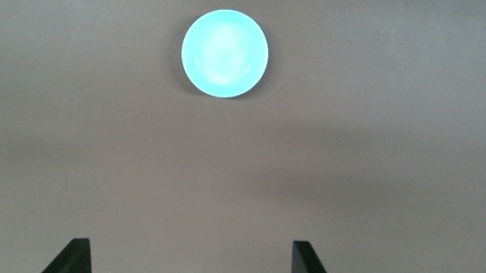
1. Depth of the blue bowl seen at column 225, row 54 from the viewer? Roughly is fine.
around 51 cm
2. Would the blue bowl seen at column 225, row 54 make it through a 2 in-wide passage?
no
